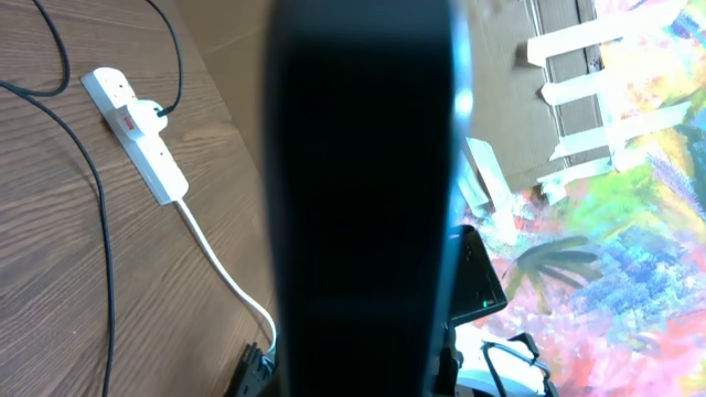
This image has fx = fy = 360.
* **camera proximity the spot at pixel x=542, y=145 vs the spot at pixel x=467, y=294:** the spot at pixel x=467, y=294
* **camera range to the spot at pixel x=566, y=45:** 81.3 cm
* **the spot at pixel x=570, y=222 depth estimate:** 97.6 cm
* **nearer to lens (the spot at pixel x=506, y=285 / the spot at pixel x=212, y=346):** the spot at pixel x=212, y=346
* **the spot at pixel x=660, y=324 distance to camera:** 108.8 cm
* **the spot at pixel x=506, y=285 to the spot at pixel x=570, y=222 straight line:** 25.2 cm
